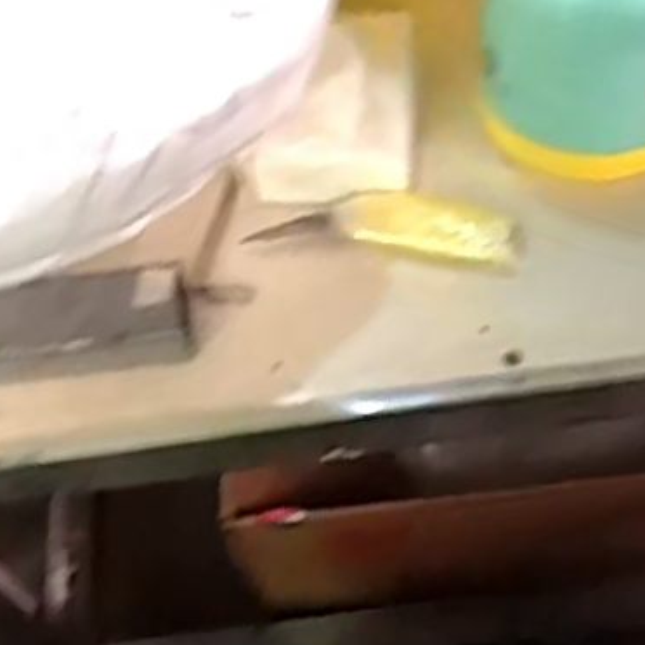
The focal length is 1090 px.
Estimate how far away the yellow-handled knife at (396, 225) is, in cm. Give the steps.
Edges: (248, 236), (513, 262)
Actual size across the line of sight ≈ 14.9 cm
Size in the image = sqrt((513 - 248)^2 + (262 - 236)^2) = 266 px
Distance = focal length * actual size / size in the image = 1090 * 14.9 / 266 = 61.1 cm
